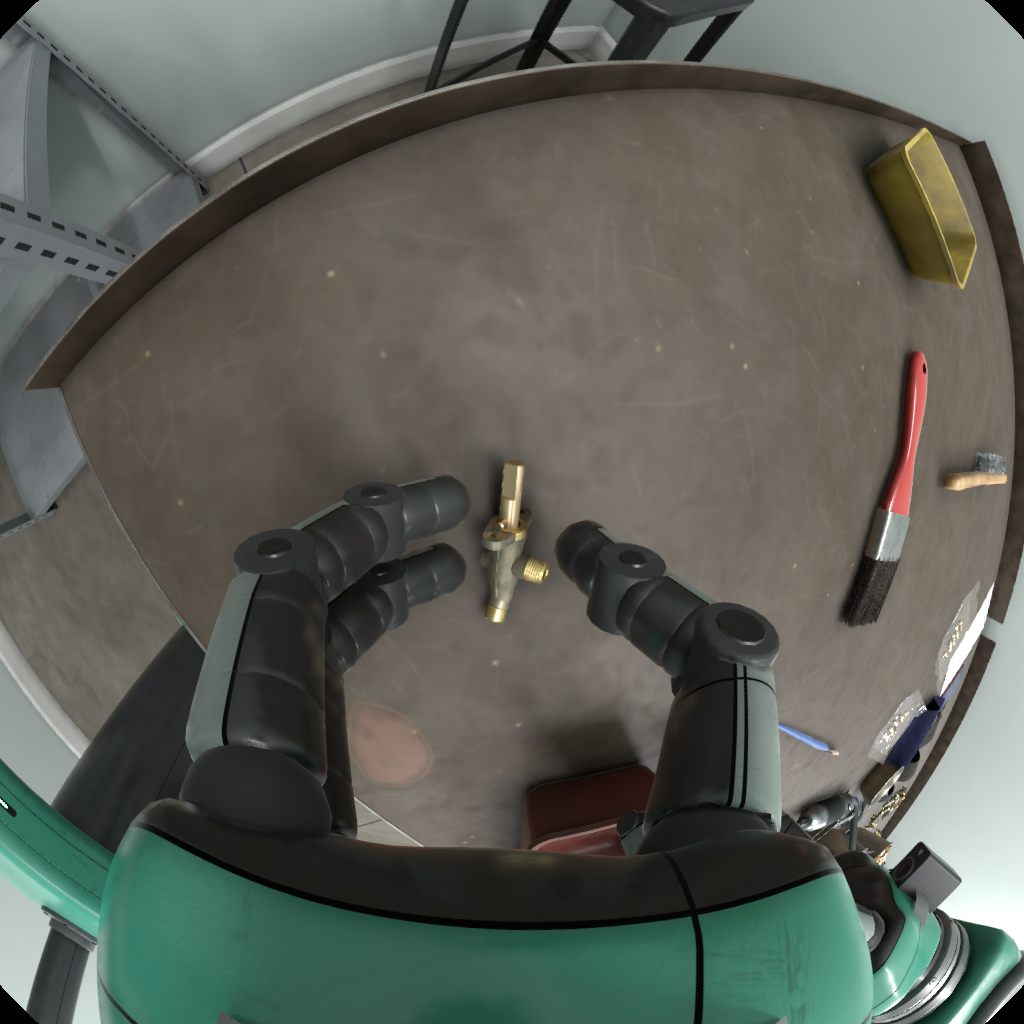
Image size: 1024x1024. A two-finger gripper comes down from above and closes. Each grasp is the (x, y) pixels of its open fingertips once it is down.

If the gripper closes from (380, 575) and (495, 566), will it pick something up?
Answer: No

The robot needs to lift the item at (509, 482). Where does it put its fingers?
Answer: [[452, 547], [565, 533]]

